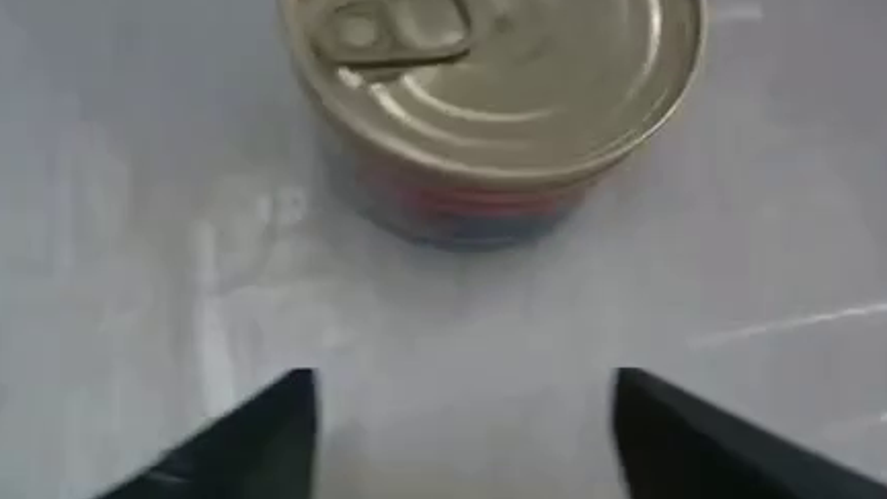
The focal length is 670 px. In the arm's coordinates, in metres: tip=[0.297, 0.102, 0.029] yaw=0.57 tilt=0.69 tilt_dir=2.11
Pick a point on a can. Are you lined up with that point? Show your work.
Can: pixel (495, 40)
Going straight down, the gripper lands at: (459, 435)
Gap right in the picture ≈ 0.005 m
Gap up in the picture ≈ 0.068 m
Picture right, in the arm's axes = (cos(yaw), sin(yaw)) = (cos(0.57), sin(0.57)) = (0.842, 0.540)
Picture up, in the arm's axes = (-sin(yaw), cos(yaw)) = (-0.540, 0.842)
Move = gap right × picture right + gap up × picture up = 0.005 × (0.842, 0.540) + 0.068 × (-0.540, 0.842) = (-0.033, 0.060) m
Target = tip + move = (0.297, 0.102) + (-0.033, 0.060) = (0.264, 0.162) m
Length of the move = √((-0.033)² + 0.060²) = 0.068 m
Lined up (within 0.02 m)? 0.068 ≥ 0.02, so no
